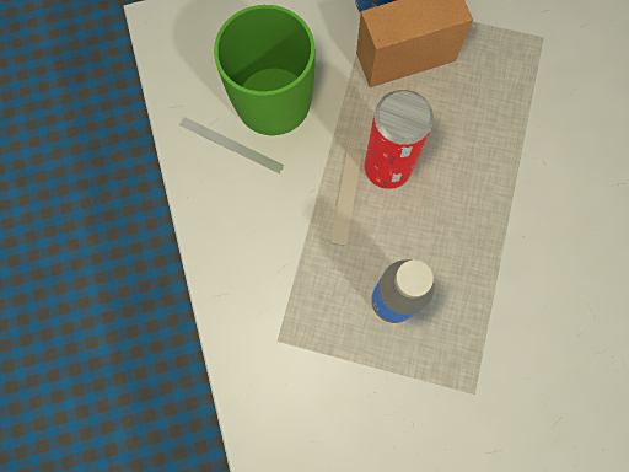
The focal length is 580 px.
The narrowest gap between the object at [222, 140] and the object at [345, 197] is 6.6 centimetres.
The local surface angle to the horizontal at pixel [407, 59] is 90°.
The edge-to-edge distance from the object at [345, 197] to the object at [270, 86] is 6.2 centimetres.
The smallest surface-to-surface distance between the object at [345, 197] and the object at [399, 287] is 5.3 centimetres.
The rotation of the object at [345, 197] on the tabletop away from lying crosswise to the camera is 80°.
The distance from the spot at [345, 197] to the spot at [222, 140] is 15.3 centimetres.
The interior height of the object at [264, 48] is 10.6 centimetres.
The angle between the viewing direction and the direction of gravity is 14°.
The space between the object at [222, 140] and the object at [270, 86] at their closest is 2.1 centimetres.
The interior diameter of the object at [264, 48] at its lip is 9.0 centimetres.
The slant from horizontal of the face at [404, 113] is 0°.
